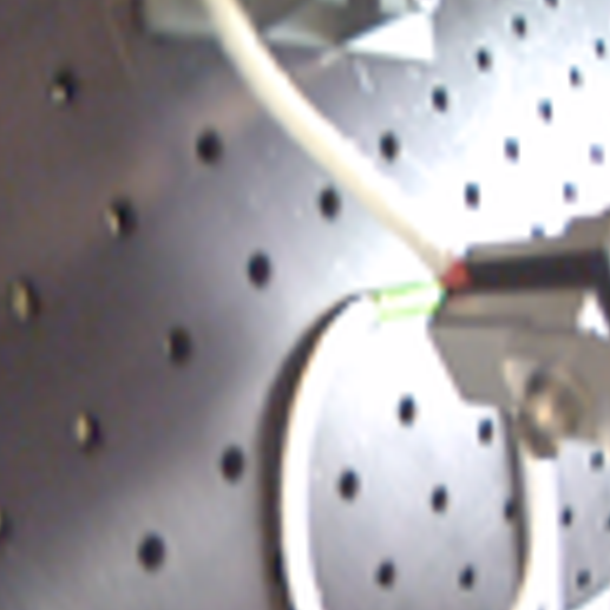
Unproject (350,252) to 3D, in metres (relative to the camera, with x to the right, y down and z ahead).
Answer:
(0.012, -0.010, 0.176)

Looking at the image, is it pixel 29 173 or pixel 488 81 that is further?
pixel 488 81

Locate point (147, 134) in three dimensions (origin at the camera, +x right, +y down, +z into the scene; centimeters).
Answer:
(-3.4, -2.8, 14.5)

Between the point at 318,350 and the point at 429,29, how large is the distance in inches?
3.16

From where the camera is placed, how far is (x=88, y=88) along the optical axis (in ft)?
0.450

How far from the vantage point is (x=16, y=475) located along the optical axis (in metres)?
0.128

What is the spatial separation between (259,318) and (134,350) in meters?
0.031

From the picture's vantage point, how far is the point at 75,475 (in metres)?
0.135

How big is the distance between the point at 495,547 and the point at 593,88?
0.448 ft

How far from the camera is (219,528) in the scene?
0.154m

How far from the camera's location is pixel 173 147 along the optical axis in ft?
0.487

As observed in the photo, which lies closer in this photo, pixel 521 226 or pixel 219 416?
pixel 219 416

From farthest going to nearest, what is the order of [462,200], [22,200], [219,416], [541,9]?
[541,9]
[462,200]
[219,416]
[22,200]

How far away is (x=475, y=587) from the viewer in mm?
204

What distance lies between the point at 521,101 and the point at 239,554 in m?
0.143

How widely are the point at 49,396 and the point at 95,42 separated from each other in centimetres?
5.6

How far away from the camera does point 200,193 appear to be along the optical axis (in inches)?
5.98

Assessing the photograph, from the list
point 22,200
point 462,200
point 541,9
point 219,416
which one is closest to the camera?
point 22,200

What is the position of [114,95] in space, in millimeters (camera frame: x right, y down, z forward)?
(-40, -34, 140)

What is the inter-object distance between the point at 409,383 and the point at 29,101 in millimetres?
113

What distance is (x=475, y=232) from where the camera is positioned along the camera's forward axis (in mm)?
204

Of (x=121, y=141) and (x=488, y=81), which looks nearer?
(x=121, y=141)

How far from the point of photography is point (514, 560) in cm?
21.6
